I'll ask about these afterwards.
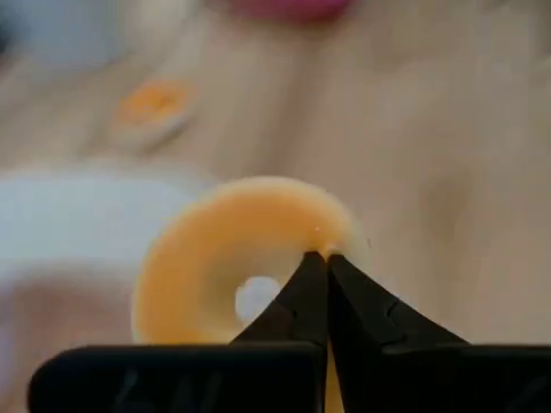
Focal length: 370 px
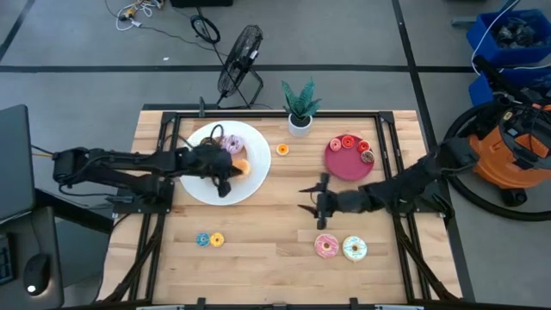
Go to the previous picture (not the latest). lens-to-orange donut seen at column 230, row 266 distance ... 5.2 inches
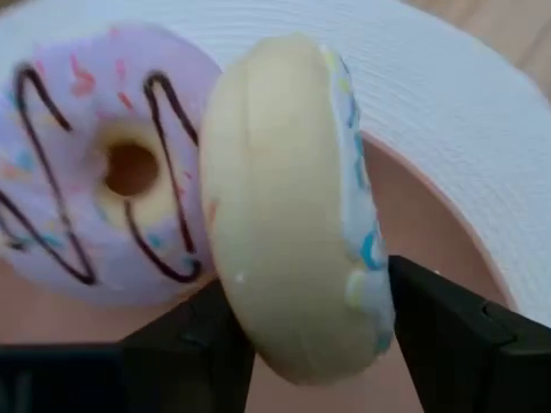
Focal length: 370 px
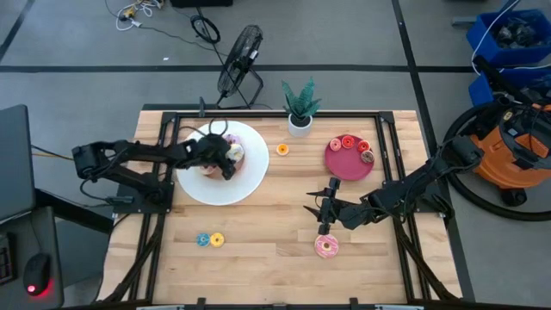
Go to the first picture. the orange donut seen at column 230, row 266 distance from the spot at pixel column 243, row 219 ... 0.7 inches
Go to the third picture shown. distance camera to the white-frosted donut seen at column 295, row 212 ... 2.6 inches
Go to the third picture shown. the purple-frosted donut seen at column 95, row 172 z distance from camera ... 3.9 inches
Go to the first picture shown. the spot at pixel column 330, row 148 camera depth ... 11.4 inches
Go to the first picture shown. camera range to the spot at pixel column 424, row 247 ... 9.8 inches
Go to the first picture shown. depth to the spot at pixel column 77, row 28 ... 11.8 inches
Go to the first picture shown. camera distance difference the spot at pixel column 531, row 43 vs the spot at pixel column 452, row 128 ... 2.9 inches
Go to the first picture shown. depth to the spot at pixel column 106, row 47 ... 12.6 inches
